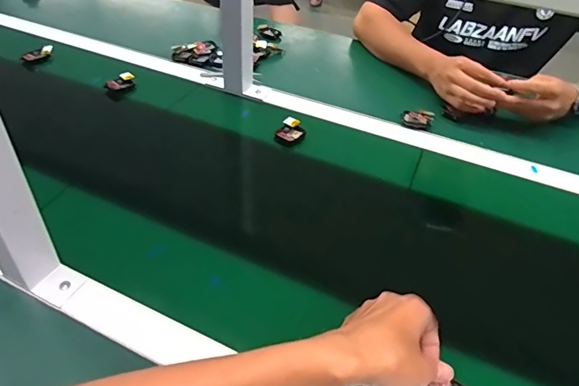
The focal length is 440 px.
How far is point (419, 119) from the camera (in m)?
0.730
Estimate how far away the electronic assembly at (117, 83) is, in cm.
78.1
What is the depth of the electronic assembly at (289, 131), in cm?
69.5
